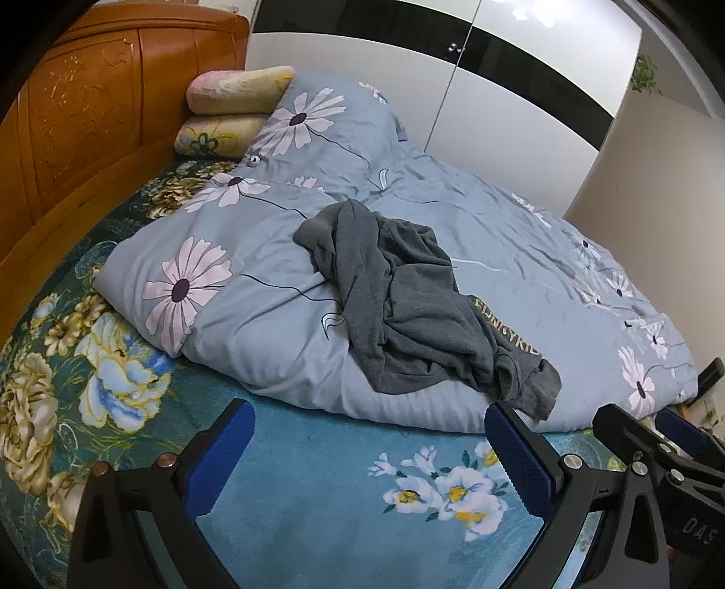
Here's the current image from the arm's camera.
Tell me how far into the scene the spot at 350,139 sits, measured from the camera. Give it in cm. about 54.1 centimeters
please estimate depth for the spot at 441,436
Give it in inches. about 12.8 inches
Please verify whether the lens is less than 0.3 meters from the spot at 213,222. no
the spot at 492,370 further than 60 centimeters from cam no
